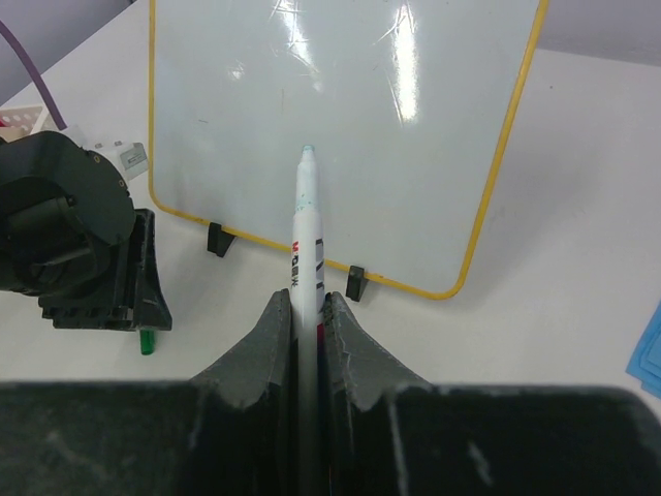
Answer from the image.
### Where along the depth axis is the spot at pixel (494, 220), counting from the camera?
Approximately 46.7cm.

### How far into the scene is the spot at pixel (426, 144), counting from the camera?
Approximately 35.8cm.

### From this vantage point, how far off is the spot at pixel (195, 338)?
Approximately 42.5cm.

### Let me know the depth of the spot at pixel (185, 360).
Approximately 41.4cm.

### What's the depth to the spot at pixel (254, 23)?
Approximately 38.4cm.

